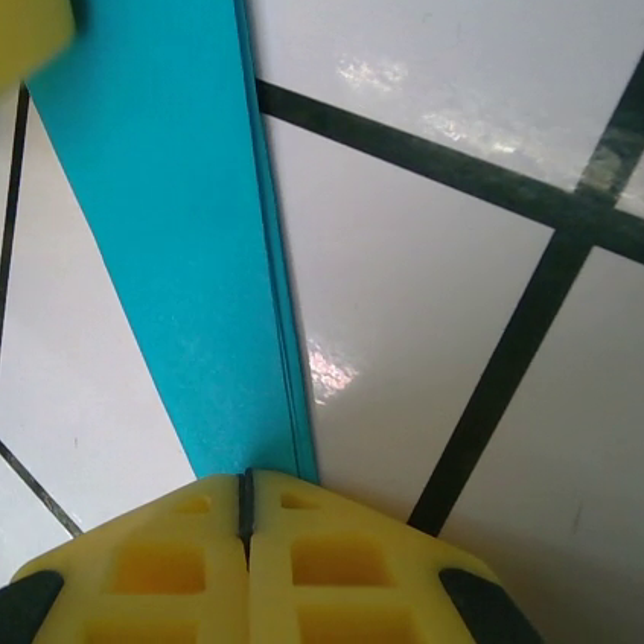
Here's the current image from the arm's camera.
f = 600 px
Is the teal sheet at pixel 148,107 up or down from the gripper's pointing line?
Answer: Up.
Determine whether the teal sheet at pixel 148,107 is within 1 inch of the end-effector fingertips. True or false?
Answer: False.
